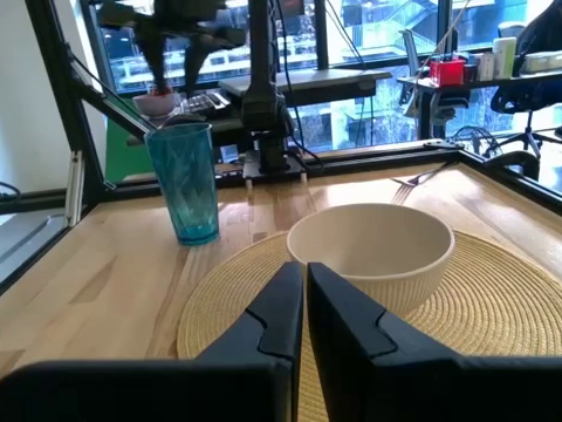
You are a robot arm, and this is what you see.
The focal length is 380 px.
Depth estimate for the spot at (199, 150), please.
About 49.2 centimetres.
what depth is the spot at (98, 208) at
About 72.3 centimetres.
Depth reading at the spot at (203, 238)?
About 53.9 centimetres.
